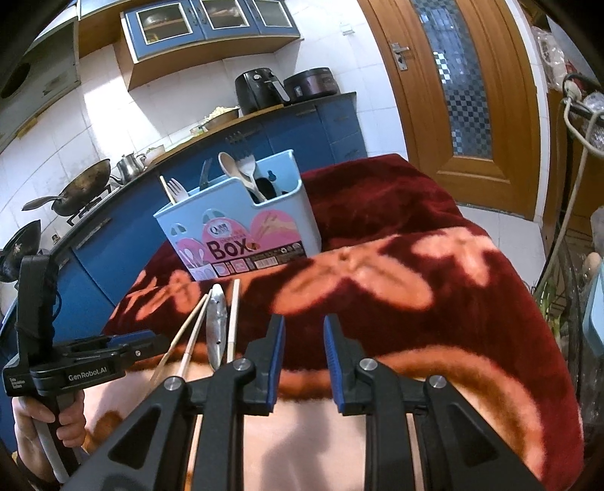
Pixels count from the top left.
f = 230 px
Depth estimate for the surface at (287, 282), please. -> Its depth is about 0.229 m.
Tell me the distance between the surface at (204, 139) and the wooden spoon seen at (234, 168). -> Around 0.583 m, point to point.
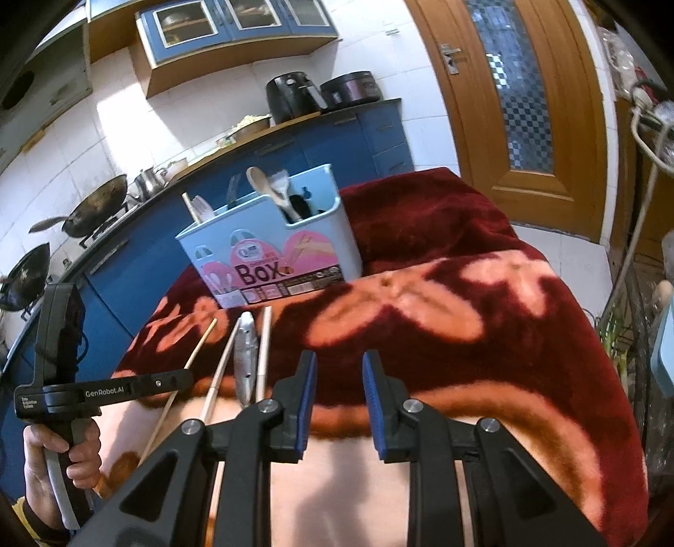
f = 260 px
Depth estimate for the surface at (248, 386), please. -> Its depth is about 0.183 m.
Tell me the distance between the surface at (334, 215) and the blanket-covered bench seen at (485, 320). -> Around 0.155 m, point to point.
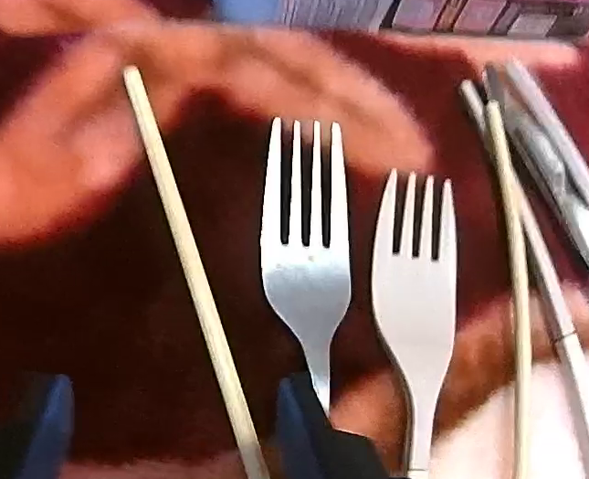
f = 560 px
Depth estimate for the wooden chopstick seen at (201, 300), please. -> Its depth is about 0.132 m.
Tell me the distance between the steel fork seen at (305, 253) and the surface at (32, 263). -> Around 0.069 m, point to point.
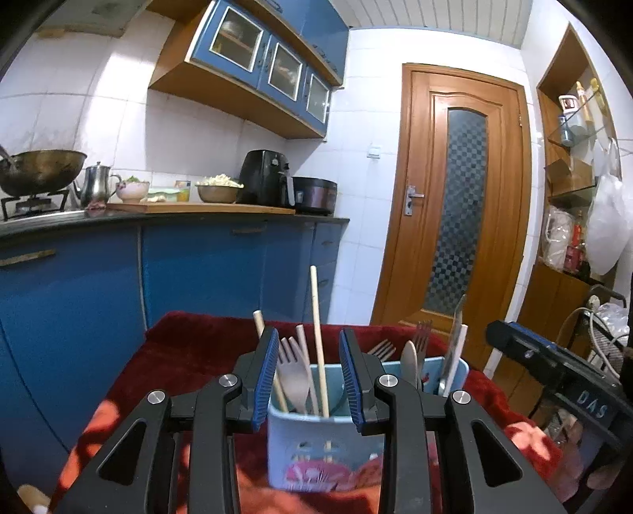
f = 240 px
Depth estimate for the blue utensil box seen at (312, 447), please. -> Its depth is about 0.137 m.
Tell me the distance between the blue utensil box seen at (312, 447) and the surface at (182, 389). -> Around 0.194 m, point to point.
